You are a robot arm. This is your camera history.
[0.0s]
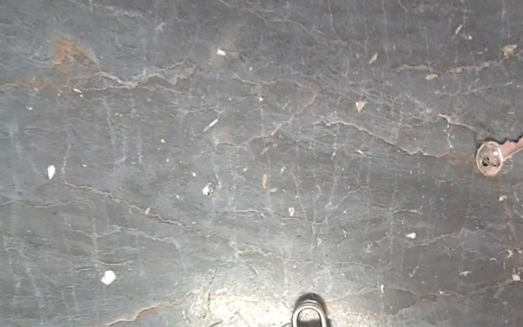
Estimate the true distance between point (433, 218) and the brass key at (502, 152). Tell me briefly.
approx 5.4cm
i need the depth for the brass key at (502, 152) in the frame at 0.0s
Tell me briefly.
Close to 21.7cm.
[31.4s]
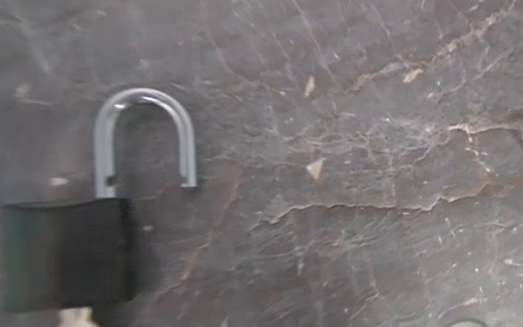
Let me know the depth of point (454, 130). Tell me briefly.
12.8cm or so.
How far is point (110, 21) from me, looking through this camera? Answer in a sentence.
It's roughly 15.2cm from the lens.
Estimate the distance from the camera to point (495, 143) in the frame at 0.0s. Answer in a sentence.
Its depth is about 21.6cm.
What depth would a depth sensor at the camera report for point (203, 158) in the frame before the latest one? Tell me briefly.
24.7cm or so.
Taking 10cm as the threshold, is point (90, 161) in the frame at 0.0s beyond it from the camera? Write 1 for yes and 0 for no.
1
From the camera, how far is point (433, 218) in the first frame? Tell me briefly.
22.8cm.
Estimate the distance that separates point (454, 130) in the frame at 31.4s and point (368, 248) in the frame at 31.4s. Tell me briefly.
Approximately 4.6cm.
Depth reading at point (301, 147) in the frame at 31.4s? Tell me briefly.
About 13.6cm from the camera.
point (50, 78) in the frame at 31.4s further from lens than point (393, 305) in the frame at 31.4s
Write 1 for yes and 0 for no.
1
